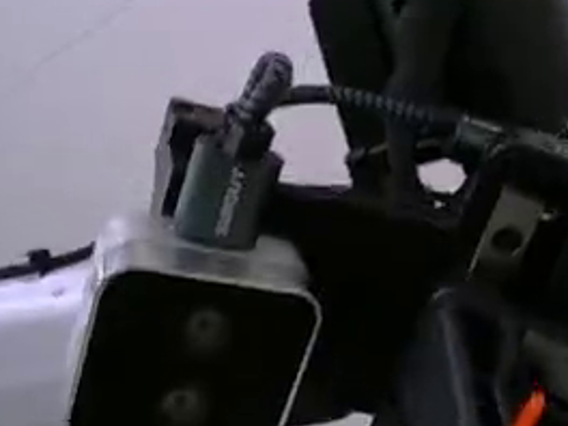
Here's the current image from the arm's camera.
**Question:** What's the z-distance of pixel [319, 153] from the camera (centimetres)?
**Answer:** 84 cm, roughly.

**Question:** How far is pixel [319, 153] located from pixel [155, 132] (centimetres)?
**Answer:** I get 16 cm.

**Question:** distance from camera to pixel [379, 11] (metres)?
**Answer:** 0.23 m.

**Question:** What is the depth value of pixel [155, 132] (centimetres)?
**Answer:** Roughly 84 cm from the viewpoint.

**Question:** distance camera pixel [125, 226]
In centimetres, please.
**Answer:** Pixel [125, 226] sits about 17 cm away.

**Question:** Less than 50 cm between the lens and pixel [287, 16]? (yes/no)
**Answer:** no

